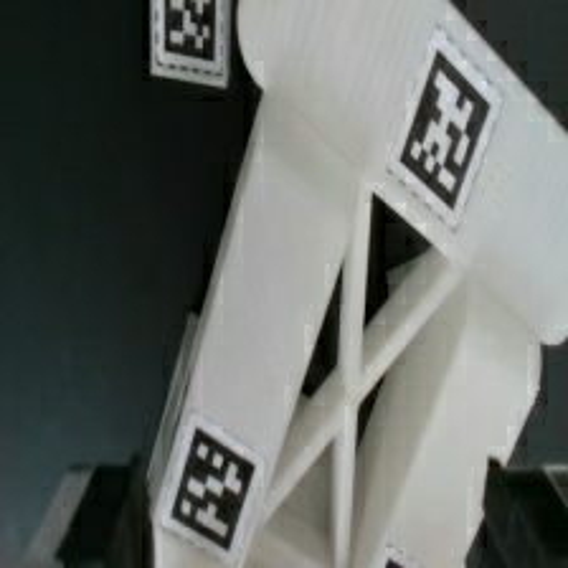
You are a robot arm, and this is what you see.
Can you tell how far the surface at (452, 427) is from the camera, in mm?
~127 mm
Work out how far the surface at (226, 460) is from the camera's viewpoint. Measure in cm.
~12.2 cm
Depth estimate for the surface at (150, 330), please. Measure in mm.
~218 mm
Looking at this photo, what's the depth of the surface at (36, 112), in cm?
~19.0 cm
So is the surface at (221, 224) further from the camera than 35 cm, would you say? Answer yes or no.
no
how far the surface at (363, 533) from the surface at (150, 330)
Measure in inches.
~5.2 in
